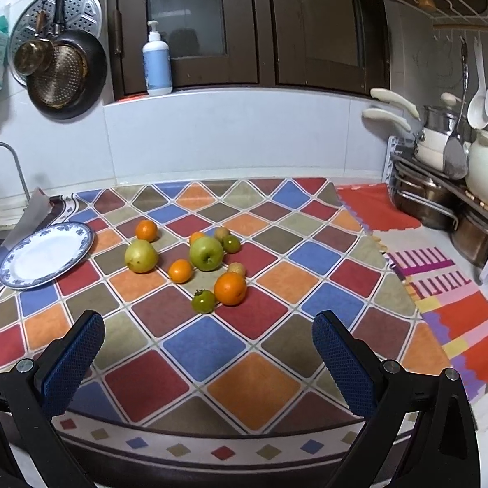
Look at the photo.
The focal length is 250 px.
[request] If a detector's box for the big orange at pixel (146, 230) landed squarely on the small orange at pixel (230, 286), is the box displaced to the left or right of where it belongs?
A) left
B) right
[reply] B
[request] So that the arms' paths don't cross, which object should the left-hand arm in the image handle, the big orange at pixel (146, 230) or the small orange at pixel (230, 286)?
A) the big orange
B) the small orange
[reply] A
